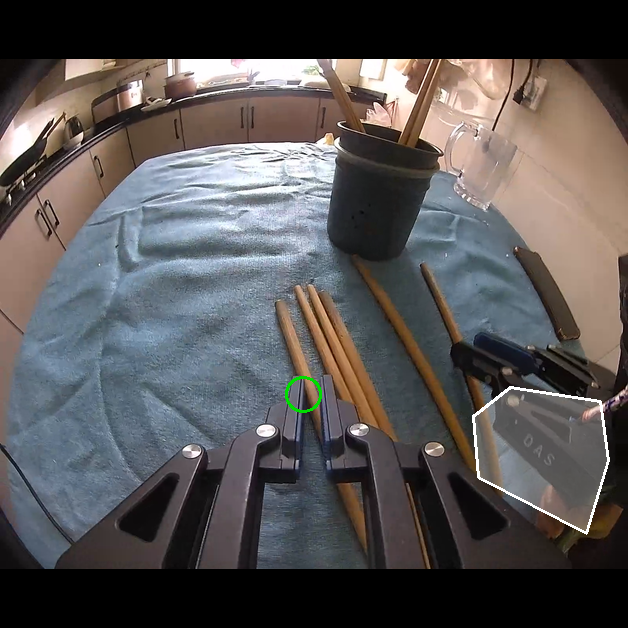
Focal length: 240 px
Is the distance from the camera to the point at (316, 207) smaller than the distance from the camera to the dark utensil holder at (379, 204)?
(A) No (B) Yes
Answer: (A)
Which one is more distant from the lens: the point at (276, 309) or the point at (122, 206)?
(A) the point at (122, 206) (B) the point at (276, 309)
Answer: (A)
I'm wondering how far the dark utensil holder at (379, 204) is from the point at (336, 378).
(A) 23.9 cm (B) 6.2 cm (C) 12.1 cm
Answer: (C)
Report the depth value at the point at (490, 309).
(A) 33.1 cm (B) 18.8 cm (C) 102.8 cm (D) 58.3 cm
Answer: (B)
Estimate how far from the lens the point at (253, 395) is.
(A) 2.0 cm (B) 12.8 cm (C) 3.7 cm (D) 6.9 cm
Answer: (B)
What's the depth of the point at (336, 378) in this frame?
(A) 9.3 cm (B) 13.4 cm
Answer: (B)
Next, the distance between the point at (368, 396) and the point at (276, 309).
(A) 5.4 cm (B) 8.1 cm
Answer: (B)
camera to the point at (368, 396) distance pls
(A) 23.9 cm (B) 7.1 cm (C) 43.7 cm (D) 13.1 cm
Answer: (D)
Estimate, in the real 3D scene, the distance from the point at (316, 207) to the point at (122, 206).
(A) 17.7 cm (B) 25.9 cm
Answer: (B)
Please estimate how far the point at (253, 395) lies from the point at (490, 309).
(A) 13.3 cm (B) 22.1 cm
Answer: (B)
